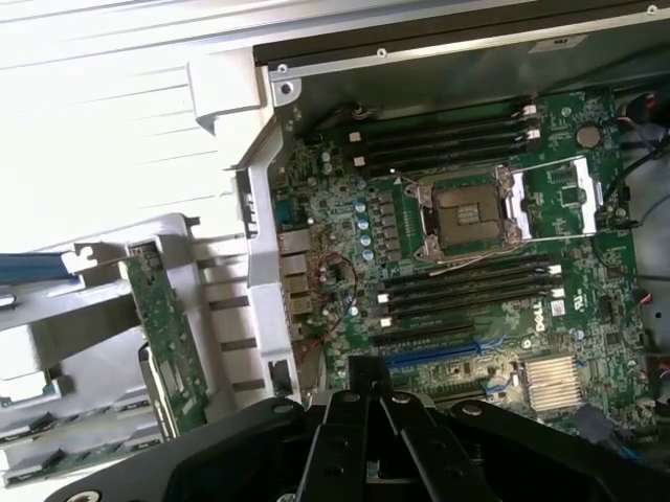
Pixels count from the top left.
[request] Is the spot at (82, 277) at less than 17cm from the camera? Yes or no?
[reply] no
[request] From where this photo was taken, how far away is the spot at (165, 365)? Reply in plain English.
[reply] Depth: 31.0cm.
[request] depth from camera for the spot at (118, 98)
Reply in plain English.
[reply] It's about 37.1cm away.
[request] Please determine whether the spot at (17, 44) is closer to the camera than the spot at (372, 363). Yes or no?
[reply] no
